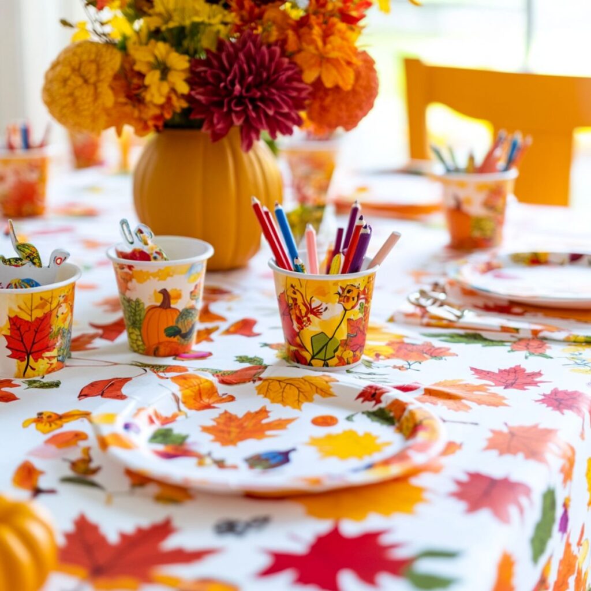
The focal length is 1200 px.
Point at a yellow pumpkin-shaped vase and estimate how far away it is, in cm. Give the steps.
Pixel: (206, 191)
Endpoints: (141, 159), (260, 229)
Size in pixels = √((260 − 141)² + (229 − 159)²) = 138 px
True size ≈ 13.1 cm
Distance = focal length × true size / size in pixels = 1200 × 13.1 / 138 = 113.9 cm
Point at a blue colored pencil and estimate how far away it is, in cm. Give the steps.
Pixel: (286, 231)
Endpoints: (276, 201), (295, 258)
Size in pixels = √((295 − 276)² + (258 − 201)²) = 60 px
True size ≈ 4.7 cm
Distance = focal length × true size / size in pixels = 1200 × 4.7 / 60 = 94.0 cm
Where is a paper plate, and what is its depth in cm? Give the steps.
Pixel: (269, 434)
Endpoints: (97, 434), (442, 434)
Size in pixels = 442 − 97 = 345 px
True size ≈ 23.0 cm
Distance = focal length × true size / size in pixels = 1200 × 23.0 / 345 = 80.0 cm
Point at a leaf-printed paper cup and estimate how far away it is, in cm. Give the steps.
Pixel: (163, 295)
Endpoints: (152, 355), (174, 236)
Size in pixels = √((174 − 152)² + (355 − 236)²) = 121 px
True size ≈ 9.5 cm
Distance = focal length × true size / size in pixels = 1200 × 9.5 / 121 = 94.2 cm
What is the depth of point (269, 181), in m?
1.16
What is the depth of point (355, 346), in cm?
91.7
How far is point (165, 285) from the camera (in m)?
0.93
